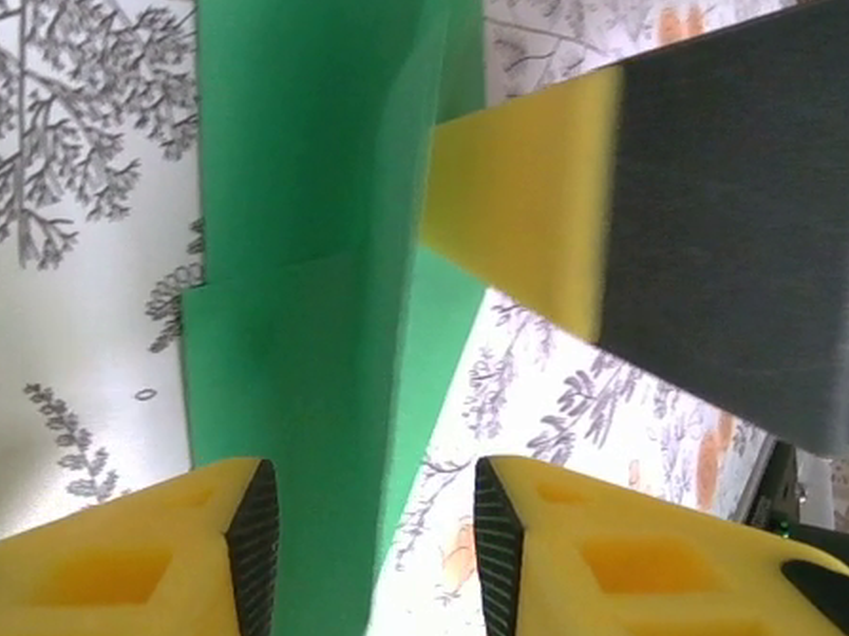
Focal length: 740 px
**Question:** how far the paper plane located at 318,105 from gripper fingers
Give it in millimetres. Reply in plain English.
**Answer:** Around 73 mm to the paper plane located at 318,105.

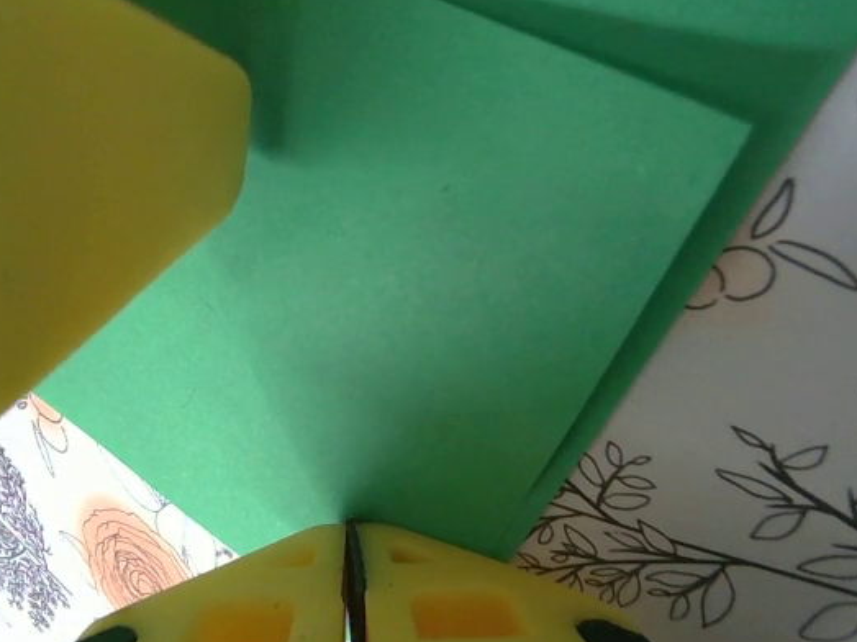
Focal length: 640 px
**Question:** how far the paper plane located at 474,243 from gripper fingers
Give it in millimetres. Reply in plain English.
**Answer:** Around 52 mm to the paper plane located at 474,243.

